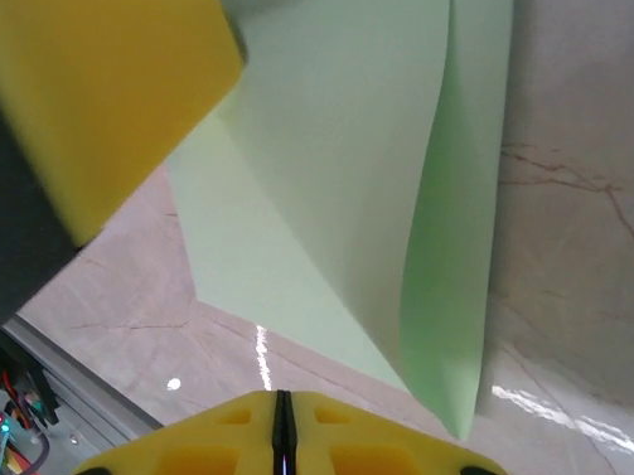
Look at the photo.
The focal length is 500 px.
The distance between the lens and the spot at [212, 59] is 0.074 meters.
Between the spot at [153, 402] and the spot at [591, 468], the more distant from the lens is the spot at [153, 402].
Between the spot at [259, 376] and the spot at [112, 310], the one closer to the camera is the spot at [259, 376].
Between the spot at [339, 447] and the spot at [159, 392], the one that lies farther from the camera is the spot at [159, 392].
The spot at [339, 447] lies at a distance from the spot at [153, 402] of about 0.198 meters.
